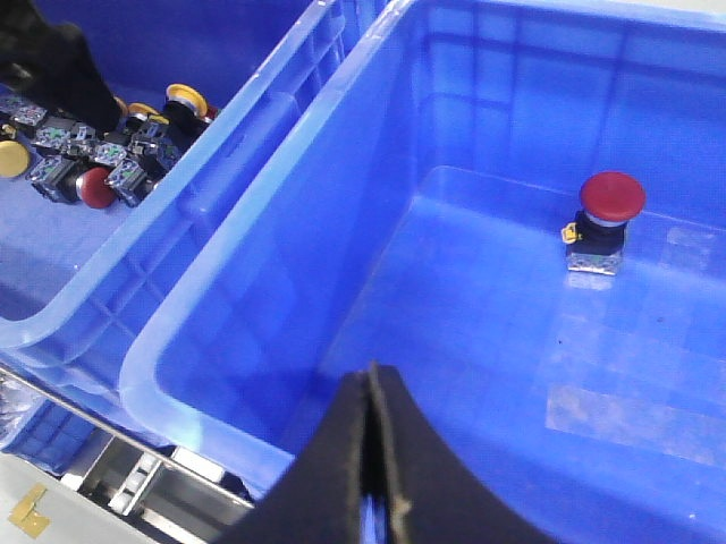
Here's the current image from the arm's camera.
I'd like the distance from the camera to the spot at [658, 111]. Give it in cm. 34.8 cm.
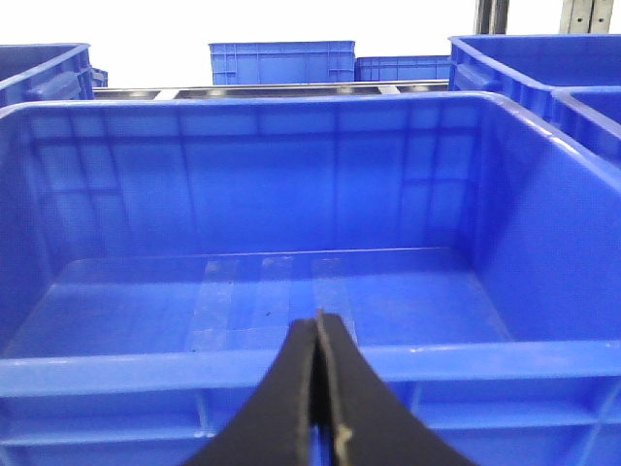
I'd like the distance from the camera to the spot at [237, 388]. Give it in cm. 15.4 cm.
